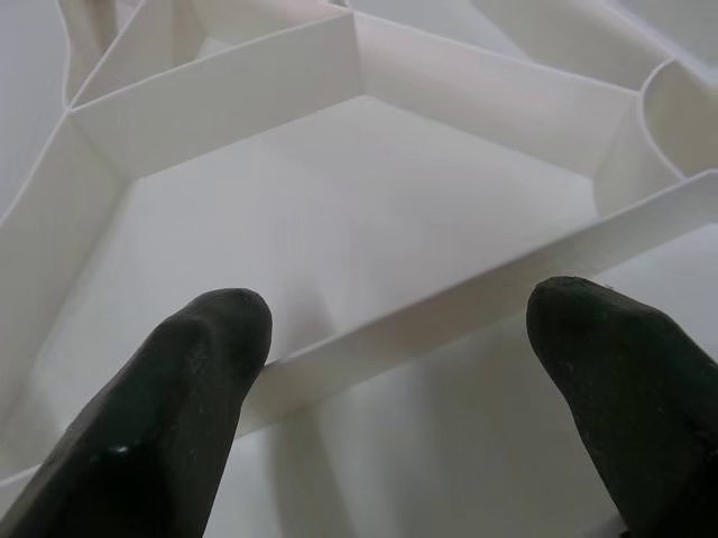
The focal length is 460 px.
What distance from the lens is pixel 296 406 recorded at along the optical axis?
0.13 m

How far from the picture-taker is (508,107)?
0.555 ft

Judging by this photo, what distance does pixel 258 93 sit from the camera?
18.7 cm

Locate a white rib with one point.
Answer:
[449,308]

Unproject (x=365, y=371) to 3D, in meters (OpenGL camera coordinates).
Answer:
(0.000, -0.028, -0.125)

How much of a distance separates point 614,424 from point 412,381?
0.194ft

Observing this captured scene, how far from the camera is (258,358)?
0.310 ft

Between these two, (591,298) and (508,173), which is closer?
(591,298)

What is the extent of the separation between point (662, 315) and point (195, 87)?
17.0cm

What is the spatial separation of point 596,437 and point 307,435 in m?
0.07

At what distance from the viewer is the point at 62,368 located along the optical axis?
15.1cm

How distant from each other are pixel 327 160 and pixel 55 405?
0.13 metres

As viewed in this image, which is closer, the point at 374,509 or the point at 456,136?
the point at 374,509

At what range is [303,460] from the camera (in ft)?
0.40

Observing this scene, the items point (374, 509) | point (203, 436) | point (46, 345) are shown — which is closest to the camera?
point (203, 436)

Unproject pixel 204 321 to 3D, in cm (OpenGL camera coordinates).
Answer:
(-2.6, -0.9, -7.5)

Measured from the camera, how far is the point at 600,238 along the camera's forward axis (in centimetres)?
12.3

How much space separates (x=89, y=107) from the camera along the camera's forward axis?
0.17 metres
